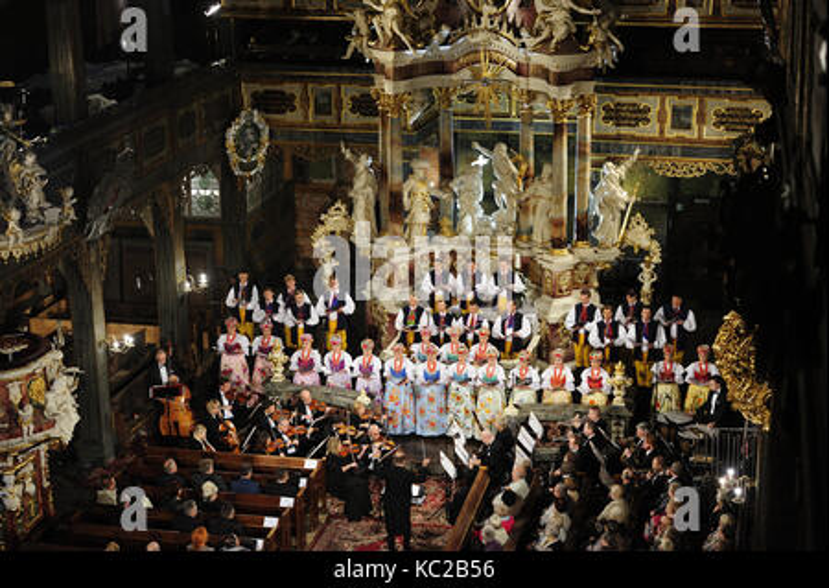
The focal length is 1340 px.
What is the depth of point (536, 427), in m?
19.69
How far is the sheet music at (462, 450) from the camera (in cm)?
1876.6
